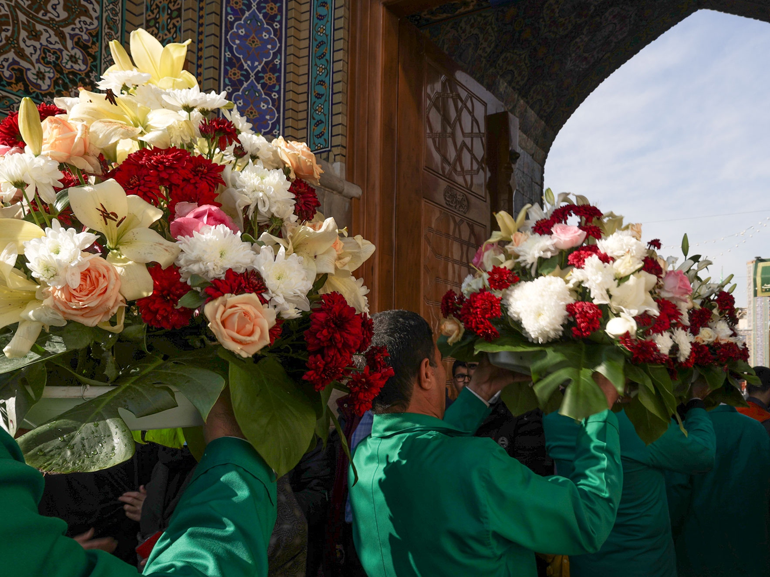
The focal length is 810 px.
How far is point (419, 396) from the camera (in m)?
1.727
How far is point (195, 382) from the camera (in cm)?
112.3
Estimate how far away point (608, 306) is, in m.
1.722
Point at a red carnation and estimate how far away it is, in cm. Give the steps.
Pixel: (165, 300)
Edge pixels: (165, 268), (165, 328)
Size in pixels = 328 − 268 = 60 px
Physical size ≈ 8.5 cm
Distance = focal length × physical size / size in pixels = 810 × 8.5 / 60 = 114.8 cm
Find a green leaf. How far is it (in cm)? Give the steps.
Pixel: (96, 427)
Edge pixels: (32, 465), (166, 385)
Size in pixels = √((166 − 32)² + (465 − 385)²) = 156 px
Physical size ≈ 20.1 cm
Distance = focal length × physical size / size in pixels = 810 × 20.1 / 156 = 104.4 cm
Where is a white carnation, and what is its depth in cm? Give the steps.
Pixel: (213, 252)
Edge pixels: (175, 259), (251, 248)
Size in pixels = √((251 − 175)² + (259 − 248)²) = 77 px
Physical size ≈ 10.9 cm
Distance = focal length × physical size / size in pixels = 810 × 10.9 / 77 = 114.7 cm
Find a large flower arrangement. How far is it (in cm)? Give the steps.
Pixel: (596, 316)
Edge pixels: (467, 276), (750, 368)
Size in pixels = √((750 − 467)² + (368 − 276)²) = 298 px
Physical size ≈ 65.1 cm
Distance = focal length × physical size / size in pixels = 810 × 65.1 / 298 = 176.9 cm
